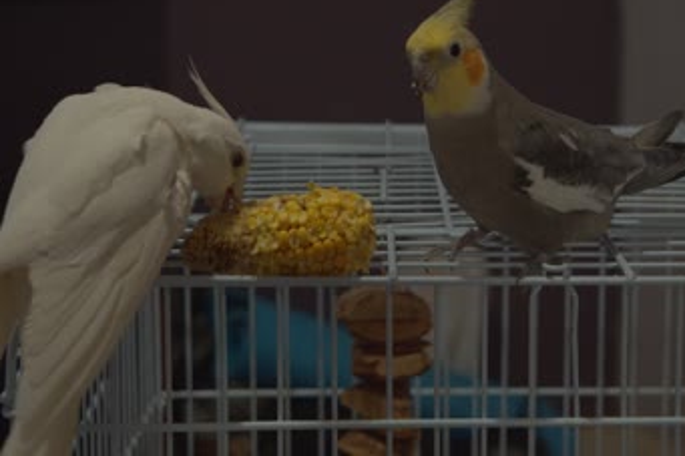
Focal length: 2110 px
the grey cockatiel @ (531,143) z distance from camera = 1109 mm
